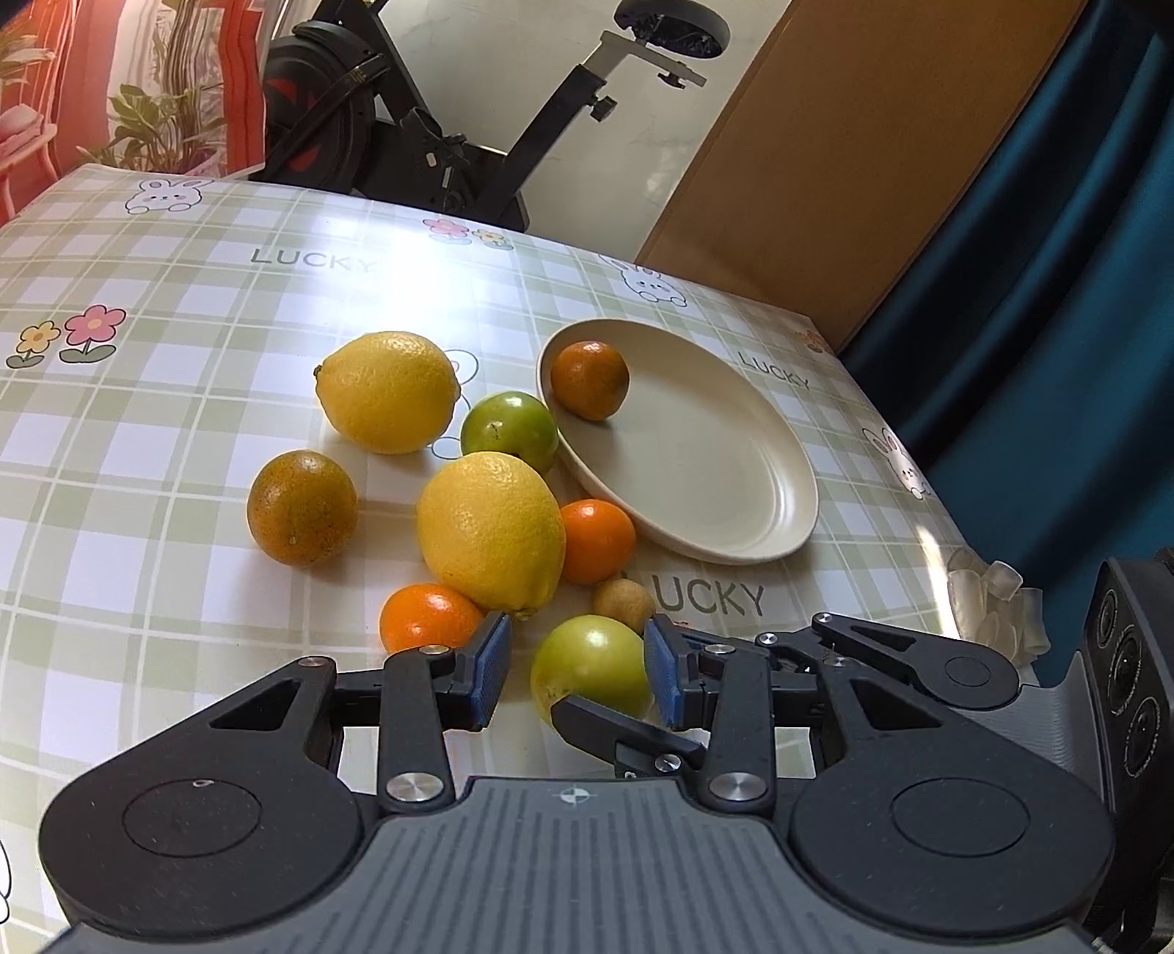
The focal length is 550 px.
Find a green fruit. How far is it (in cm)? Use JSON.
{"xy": [511, 422], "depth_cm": 23.4}
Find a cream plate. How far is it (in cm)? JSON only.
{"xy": [703, 461], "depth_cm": 33.4}
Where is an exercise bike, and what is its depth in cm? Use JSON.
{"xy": [328, 74], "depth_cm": 77.0}
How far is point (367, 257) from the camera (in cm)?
34.2
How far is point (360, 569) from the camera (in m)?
0.205
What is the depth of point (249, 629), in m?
0.169
